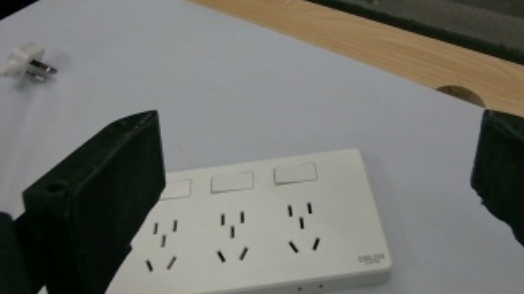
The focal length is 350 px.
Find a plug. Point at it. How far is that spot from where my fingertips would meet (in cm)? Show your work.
Where the fingertips would meet: at (314, 121), depth ≈ 11.2 cm
Plug: at (26, 65), depth ≈ 35.5 cm
Ahead = object depth - fingertip depth = 35.5 - 11.2 = 24.3 cm
Right of the fingertips ≈ -27.5 cm
Down from the fingertips ≈ -4.3 cm
Straight-line distance = √(ahead² + right² + down²) = √(24.3² + (-27.5)² + (-4.3)²) = 36.9 cm
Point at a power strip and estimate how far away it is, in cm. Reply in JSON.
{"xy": [261, 225], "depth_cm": 21.9}
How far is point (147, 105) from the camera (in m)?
0.34
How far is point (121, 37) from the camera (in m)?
0.42
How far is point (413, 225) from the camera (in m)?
0.24
